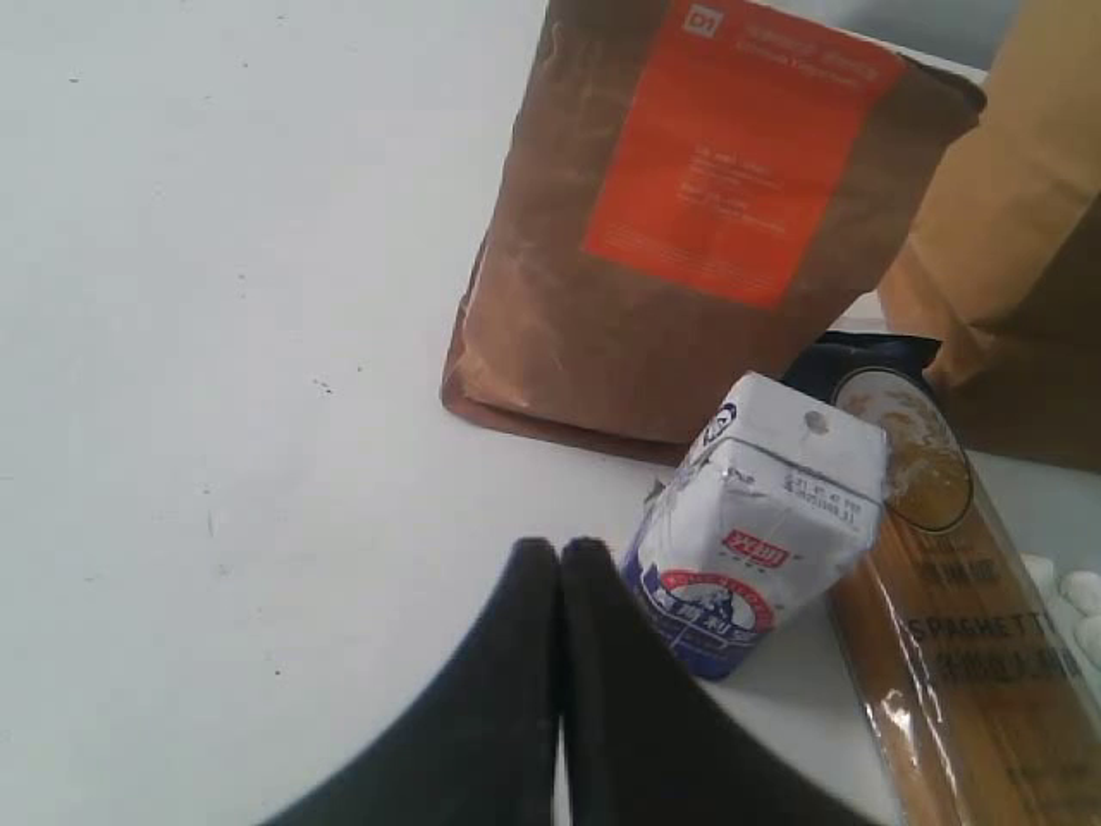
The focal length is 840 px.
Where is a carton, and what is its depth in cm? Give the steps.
Location: (757, 525)
Endpoints: (676, 468), (831, 584)
Apparent size = sqrt((831 - 676)^2 + (584 - 468)^2) = 194 px
Actual size: about 5.2 cm
Depth = focal length * actual size / apparent size = 840 * 5.2 / 194 = 22.5 cm
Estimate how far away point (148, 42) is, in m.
0.434
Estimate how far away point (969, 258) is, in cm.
37.6
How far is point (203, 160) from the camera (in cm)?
38.6
